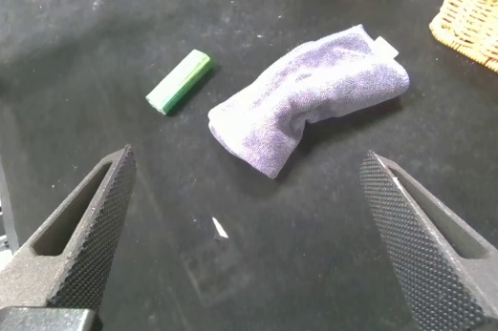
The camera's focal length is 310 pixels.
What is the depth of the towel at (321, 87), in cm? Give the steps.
Physical size ≈ 16.3 cm
Opposite edges: (228, 150), (378, 50)
Apparent size = √((378 - 228)² + (150 - 50)²) = 180 px
Distance = focal length · physical size / apparent size = 310 · 16.3 / 180 = 28.1 cm
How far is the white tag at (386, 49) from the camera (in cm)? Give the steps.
Physical size ≈ 2.5 cm
Opposite edges: (376, 40), (394, 56)
Apparent size = √((394 - 376)² + (56 - 40)²) = 24 px
Distance = focal length · physical size / apparent size = 310 · 2.5 / 24 = 32.3 cm
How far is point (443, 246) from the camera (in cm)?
7.9
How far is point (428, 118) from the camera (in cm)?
26.6
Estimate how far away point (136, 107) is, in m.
0.364
